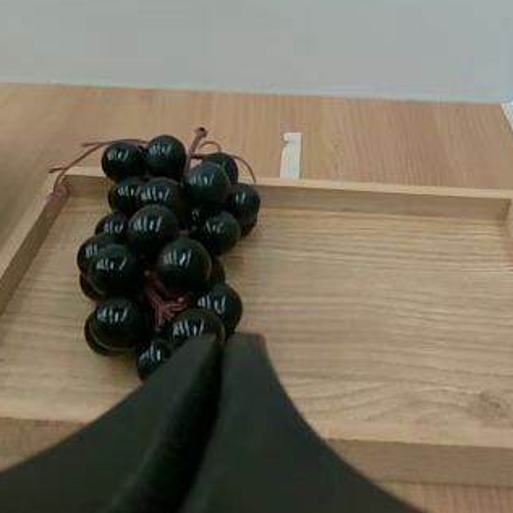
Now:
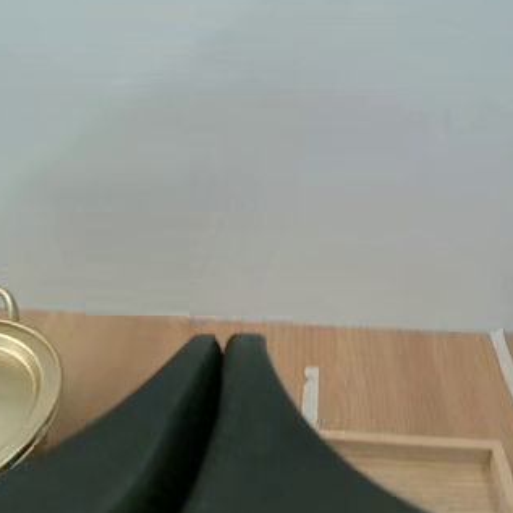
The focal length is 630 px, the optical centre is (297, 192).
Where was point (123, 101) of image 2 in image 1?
out of view
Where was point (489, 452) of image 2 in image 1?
[507, 202]
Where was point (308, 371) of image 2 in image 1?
[288, 136]
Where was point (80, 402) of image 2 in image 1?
[12, 168]
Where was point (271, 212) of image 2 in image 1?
out of view
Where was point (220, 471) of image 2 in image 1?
on the gripper
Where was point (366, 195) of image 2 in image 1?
out of view
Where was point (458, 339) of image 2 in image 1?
[464, 109]
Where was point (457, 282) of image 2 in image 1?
[466, 38]
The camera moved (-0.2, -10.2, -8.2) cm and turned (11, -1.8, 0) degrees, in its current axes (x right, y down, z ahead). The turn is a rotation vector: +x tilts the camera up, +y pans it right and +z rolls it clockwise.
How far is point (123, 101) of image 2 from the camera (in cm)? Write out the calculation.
Match in image 1: out of view, so can't triangulate
Depth ~ 49.0 cm
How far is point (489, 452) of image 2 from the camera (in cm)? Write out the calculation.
Match in image 1: (507, 202)
Lens distortion: small
Corrected for the turn = (507, 202) rotated by (-11, 1.8, 0) degrees = (534, 326)
Disparity in y = 326 - 452 = -126 px
Pixels from centre = 326 - 192 = 134 px
Depth = (focal length * move down - pixels from centre * move ahead) / disparity = (630 * (-10.2) - 134 * (-8.2)) / (-126) = (-6426 - (-1098.8)) / (-126) = -5327.2 / (-126) = 42.3 cm
